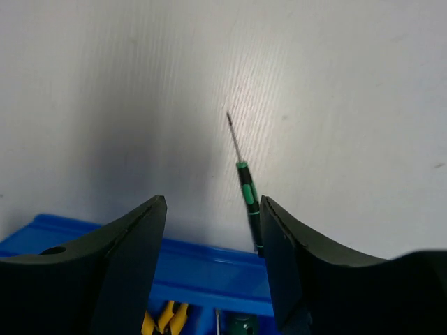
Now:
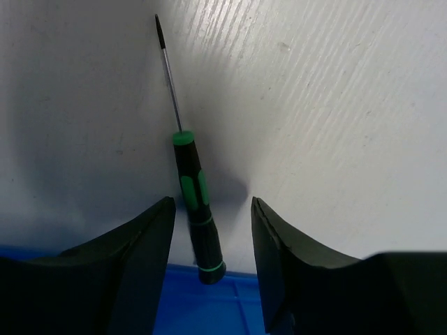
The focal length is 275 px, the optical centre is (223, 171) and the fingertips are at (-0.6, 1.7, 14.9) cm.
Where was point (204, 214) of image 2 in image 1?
[254, 205]
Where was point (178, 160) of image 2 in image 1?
[241, 175]
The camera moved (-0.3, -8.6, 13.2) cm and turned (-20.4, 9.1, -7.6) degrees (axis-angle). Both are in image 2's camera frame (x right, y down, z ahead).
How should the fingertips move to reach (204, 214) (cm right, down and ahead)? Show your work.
Match in image 1: (254, 205)
Lens distortion: small
Corrected for the turn = (254, 205) rotated by (20.4, -9.1, 7.6) degrees = (212, 107)
Disparity in y = 107 - 214 = -107 px
Pixels from centre = 107 - 171 = -64 px
Depth = (focal length * move down - pixels from centre * move ahead) / disparity = (275 * (-8.6) - (-64) * 13.2) / (-107) = (-2365 - (-844.8)) / (-107) = -1520.2 / (-107) = 14.2 cm
Right of the camera = (x - centre x) * depth / focal length = (204 - 223) * 14.2 / 275 = -1.0 cm
Down from the camera = (y - centre y) * depth / focal length = (214 - 171) * 14.2 / 275 = 2.2 cm
Offset = (right, down, depth) - fingertips = (-1.0, 2.2, 14.2) - (-0.6, 1.7, 14.9) = (-0.4, 0.5, -0.7) cm
Between the fingers? yes
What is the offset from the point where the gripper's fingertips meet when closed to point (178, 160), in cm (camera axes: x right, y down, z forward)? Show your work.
Match in image 1: (241, 175)
Lens distortion: small
Corrected for the turn = (241, 175) rotated by (20.4, -9.1, 7.6) degrees = (203, 73)
Disparity in y = 73 - 160 = -87 px
Pixels from centre = 73 - 171 = -98 px
Depth = (focal length * move down - pixels from centre * move ahead) / disparity = (275 * (-8.6) - (-98) * 13.2) / (-87) = (-2365 - (-1293.6)) / (-87) = -1071.4 / (-87) = 12.3 cm
Right of the camera = (x - centre x) * depth / focal length = (178 - 223) * 12.3 / 275 = -2.0 cm
Down from the camera = (y - centre y) * depth / focal length = (160 - 171) * 12.3 / 275 = -0.5 cm
Offset = (right, down, depth) - fingertips = (-2.0, -0.5, 12.3) - (-0.6, 1.7, 14.9) = (-1.4, -2.2, -2.6) cm
Between the fingers? no
